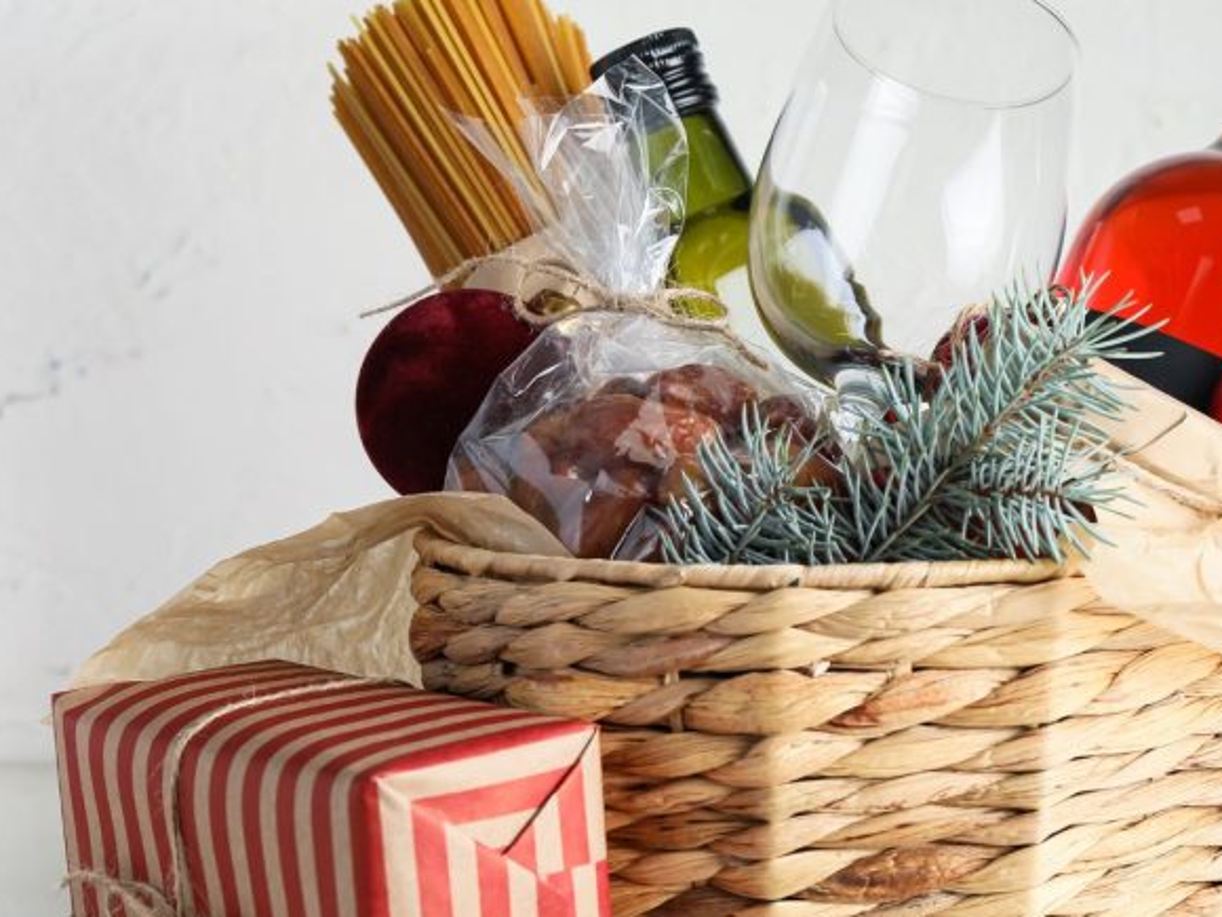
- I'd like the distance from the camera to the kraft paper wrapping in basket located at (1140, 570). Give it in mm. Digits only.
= 697
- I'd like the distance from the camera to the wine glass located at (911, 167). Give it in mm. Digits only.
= 774
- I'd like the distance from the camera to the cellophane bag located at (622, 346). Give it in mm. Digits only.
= 778
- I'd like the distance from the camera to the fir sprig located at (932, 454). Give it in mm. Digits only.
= 711
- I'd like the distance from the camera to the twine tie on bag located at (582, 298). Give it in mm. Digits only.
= 814
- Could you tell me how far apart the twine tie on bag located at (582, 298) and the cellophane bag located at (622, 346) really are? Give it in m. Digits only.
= 0.042
